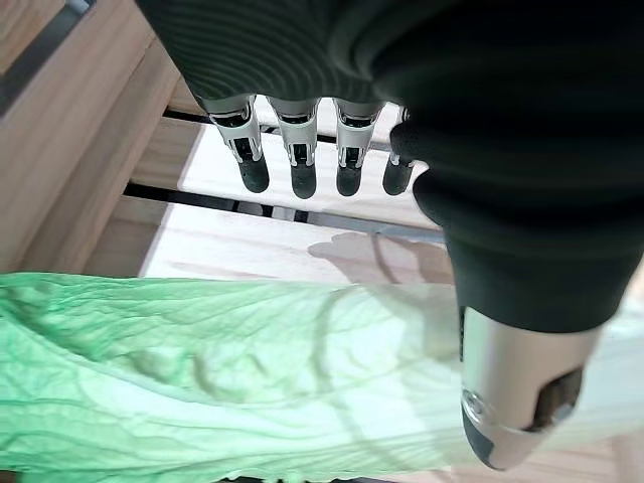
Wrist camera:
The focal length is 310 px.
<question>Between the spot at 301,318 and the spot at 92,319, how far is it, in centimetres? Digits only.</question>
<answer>11.0</answer>
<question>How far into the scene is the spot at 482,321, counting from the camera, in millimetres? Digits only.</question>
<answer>80</answer>
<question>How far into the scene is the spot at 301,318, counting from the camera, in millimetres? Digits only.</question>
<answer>177</answer>
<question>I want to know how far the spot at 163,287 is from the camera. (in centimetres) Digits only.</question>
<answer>18.8</answer>
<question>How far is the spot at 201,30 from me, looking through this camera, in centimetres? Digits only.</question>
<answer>6.6</answer>
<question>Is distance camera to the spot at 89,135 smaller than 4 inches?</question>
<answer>No</answer>
